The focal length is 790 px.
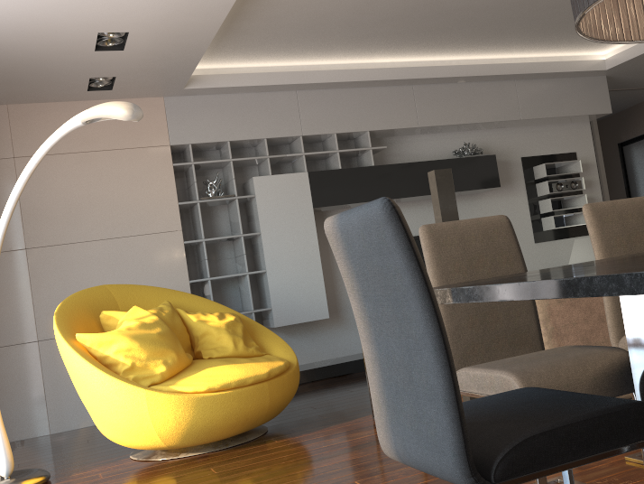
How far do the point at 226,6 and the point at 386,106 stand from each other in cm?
277

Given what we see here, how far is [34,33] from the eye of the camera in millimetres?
4780

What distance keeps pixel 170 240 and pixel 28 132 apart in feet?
4.36

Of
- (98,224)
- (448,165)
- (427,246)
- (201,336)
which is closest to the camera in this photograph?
(427,246)

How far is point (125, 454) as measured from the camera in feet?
15.6

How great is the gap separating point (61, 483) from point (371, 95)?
14.2 feet

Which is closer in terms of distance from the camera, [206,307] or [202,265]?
[206,307]

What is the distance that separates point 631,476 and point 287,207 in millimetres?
4529

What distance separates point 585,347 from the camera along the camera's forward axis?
2477mm

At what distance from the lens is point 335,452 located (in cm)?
384

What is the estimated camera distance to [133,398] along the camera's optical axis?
4.04 m

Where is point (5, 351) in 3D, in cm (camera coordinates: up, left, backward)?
(-81, 232, -609)

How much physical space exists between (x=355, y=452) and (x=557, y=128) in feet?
18.2

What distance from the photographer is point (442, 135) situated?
7.82m

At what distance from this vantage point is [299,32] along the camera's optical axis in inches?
236

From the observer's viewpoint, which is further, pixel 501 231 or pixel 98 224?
pixel 98 224

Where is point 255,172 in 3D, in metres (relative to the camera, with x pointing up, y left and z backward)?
(0.63, 0.59, -7.16)

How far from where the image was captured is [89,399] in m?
4.19

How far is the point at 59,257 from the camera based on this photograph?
6.23 meters

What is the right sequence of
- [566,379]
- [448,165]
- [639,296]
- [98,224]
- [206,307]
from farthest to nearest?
1. [448,165]
2. [98,224]
3. [206,307]
4. [566,379]
5. [639,296]

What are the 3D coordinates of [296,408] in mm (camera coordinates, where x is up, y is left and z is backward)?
(-1122, 170, -5402)

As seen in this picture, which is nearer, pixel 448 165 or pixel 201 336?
pixel 201 336

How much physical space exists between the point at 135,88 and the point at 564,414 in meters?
5.29
